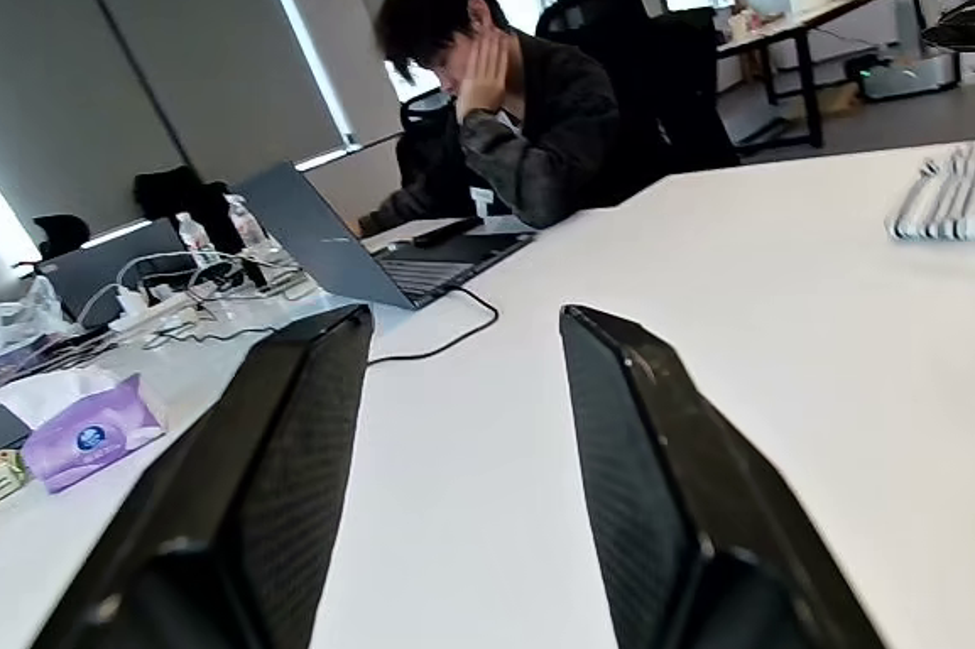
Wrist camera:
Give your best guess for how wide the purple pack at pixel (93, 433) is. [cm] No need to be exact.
7 cm.

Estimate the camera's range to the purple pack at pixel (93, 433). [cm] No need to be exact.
53 cm.

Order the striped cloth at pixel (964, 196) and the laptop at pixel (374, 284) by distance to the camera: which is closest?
The striped cloth.

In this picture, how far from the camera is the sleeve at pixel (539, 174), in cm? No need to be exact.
82 cm.

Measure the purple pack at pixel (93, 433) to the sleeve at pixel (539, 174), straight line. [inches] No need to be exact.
26 in.

